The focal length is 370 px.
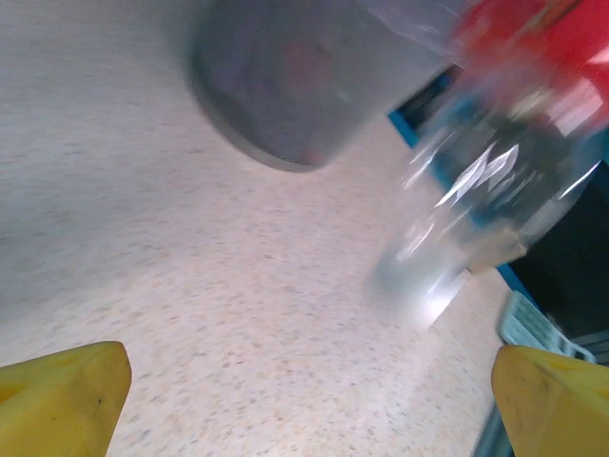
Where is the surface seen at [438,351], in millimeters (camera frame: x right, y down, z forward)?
(157, 145, 432)

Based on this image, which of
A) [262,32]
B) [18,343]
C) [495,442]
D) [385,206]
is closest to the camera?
[18,343]

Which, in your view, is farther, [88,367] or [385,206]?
[385,206]

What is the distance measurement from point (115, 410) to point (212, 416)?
7.84 inches

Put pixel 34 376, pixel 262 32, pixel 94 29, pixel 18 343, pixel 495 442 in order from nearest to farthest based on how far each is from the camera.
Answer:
pixel 34 376 < pixel 18 343 < pixel 262 32 < pixel 94 29 < pixel 495 442

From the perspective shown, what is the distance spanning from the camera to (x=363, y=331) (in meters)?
0.38

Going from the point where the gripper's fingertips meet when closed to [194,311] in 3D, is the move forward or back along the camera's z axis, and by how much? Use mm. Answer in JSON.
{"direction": "forward", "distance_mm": 201}

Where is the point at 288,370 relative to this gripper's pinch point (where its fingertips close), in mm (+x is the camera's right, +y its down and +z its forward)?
(-15, 87, 222)

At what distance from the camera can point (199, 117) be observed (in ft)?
1.30

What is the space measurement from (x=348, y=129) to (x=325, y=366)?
0.23 metres

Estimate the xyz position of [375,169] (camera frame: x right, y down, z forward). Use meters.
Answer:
(0.104, -0.085, 0.544)

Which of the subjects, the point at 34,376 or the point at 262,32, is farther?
the point at 262,32

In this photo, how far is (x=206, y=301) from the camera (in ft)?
1.00

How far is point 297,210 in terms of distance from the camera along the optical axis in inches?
16.25

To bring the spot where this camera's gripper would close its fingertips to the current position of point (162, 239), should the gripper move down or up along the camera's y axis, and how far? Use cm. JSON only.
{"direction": "up", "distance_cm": 2.5}

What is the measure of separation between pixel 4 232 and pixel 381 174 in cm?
44.3

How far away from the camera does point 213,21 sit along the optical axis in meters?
0.38

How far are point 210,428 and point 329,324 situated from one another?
5.74 inches

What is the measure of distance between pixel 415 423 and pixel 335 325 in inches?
4.92

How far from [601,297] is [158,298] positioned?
2.172 ft

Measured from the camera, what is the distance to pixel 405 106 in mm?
693

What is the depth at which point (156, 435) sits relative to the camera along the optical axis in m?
0.24

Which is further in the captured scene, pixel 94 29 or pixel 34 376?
pixel 94 29

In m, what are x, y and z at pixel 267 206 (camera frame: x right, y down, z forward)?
(-0.038, -0.023, 0.391)

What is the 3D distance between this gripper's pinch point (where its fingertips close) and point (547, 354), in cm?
5.5

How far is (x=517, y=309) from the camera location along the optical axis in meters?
0.56

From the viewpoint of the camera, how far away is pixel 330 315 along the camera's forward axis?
369 mm
